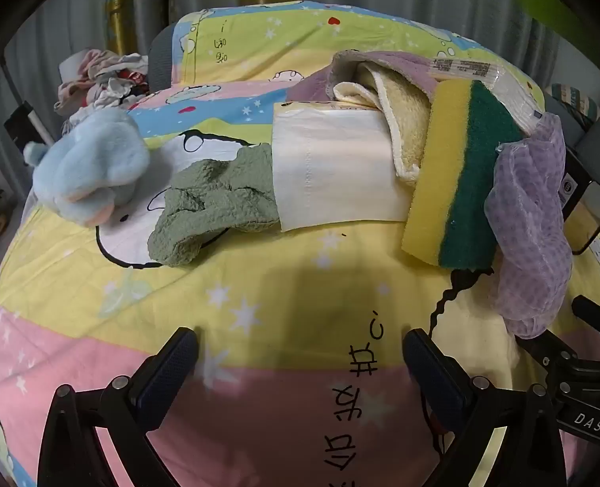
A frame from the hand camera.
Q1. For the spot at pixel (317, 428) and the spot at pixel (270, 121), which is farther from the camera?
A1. spot at pixel (270, 121)

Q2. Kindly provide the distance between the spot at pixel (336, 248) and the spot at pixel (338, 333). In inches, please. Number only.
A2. 2.0

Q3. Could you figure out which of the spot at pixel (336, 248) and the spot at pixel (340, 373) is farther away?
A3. spot at pixel (336, 248)

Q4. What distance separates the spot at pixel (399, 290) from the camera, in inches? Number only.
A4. 4.7

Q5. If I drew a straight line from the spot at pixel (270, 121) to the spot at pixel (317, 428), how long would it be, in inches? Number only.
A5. 10.8

